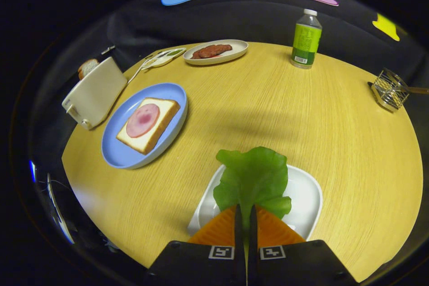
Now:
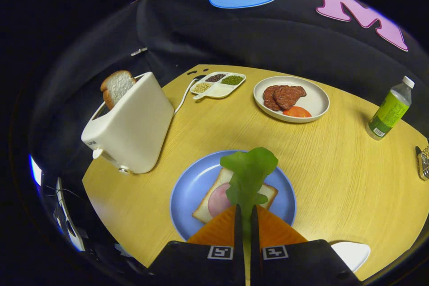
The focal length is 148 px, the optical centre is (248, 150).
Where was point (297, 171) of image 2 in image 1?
[203, 94]
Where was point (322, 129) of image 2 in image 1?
[239, 65]
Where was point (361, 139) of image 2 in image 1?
[283, 69]
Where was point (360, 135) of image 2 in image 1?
[283, 66]
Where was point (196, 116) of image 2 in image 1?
[142, 80]
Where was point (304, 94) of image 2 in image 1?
[230, 49]
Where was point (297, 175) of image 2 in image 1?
[203, 96]
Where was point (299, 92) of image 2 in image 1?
[224, 48]
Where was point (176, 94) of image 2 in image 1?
[132, 73]
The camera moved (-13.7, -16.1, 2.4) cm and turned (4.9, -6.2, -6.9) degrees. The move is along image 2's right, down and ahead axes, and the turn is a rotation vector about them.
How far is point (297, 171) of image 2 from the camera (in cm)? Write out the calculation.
In image 1: (203, 94)
Lens distortion: too large to triangulate
Depth ≈ 26.5 cm
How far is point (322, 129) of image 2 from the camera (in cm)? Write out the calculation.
In image 1: (239, 65)
Lens distortion: too large to triangulate
Depth ≈ 31.5 cm
